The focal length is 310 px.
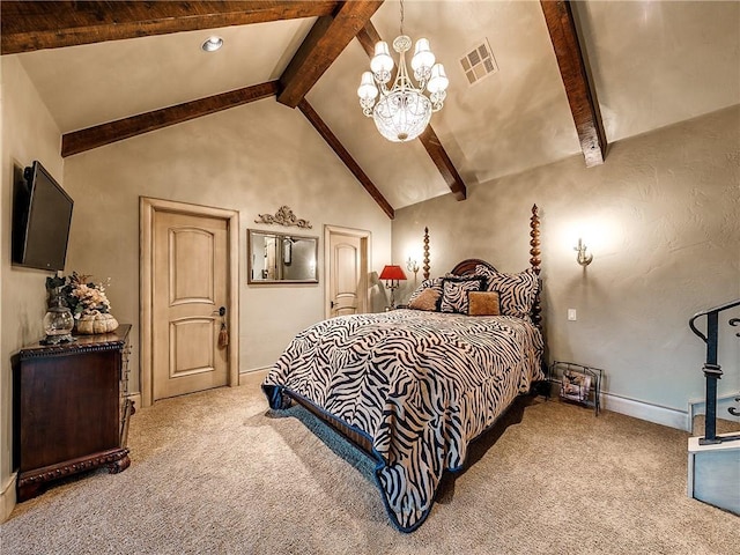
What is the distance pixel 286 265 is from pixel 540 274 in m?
3.13

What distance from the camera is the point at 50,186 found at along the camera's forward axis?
6.72 feet

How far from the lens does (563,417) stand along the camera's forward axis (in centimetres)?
284

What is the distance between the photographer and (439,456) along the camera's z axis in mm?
1696

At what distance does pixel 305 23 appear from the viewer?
298cm

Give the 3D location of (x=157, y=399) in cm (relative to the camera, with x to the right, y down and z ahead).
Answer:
(-222, 128, 328)

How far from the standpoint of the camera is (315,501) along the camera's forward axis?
5.80ft

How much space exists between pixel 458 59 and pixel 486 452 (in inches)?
137

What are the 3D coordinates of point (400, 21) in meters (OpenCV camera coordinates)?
(0.29, -2.44, 2.98)

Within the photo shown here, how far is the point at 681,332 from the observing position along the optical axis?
8.66 feet

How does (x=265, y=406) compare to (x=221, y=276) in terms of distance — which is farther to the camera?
(x=221, y=276)

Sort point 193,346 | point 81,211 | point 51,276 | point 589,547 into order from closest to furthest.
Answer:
point 589,547
point 51,276
point 81,211
point 193,346

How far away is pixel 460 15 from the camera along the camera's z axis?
272cm

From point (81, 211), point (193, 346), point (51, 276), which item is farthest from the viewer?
point (193, 346)

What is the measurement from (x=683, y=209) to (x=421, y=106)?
235cm

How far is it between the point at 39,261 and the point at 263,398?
2.15 m

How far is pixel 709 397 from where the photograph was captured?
6.03 ft

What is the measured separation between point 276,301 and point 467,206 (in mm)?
2886

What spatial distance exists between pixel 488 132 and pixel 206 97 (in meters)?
3.15

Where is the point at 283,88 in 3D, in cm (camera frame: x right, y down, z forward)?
(-107, -234, 389)

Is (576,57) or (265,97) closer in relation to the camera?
(576,57)

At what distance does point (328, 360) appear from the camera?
2379mm

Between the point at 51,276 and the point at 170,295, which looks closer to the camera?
the point at 51,276
